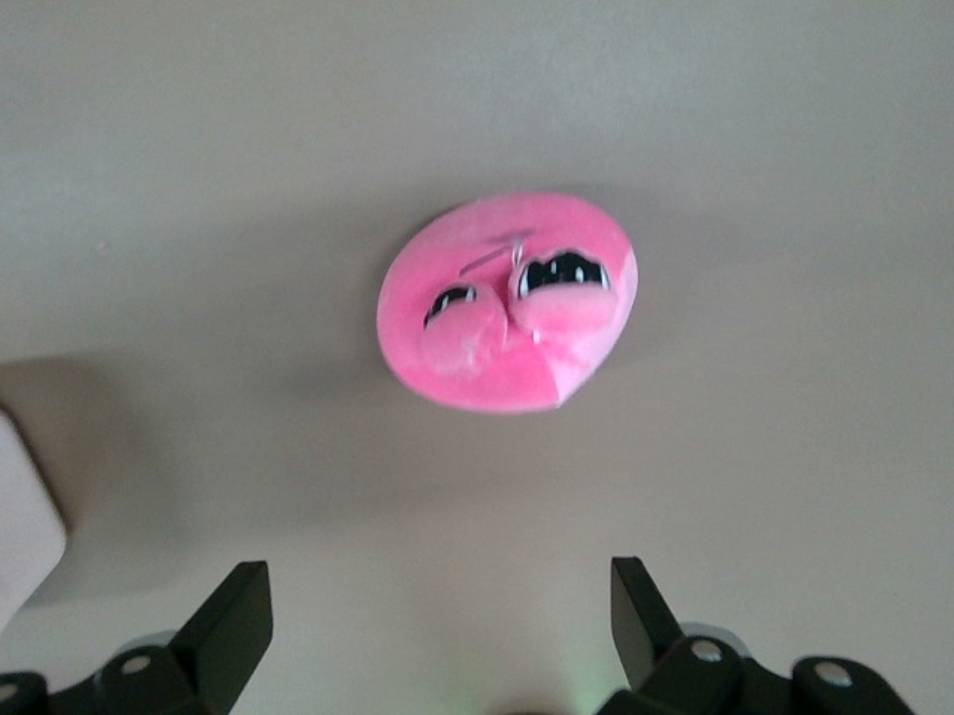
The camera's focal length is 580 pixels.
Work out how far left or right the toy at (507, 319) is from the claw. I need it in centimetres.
2.7 centimetres to the right
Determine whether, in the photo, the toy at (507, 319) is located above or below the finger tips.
above
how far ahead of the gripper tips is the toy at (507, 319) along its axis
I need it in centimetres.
approximately 16.6 centimetres
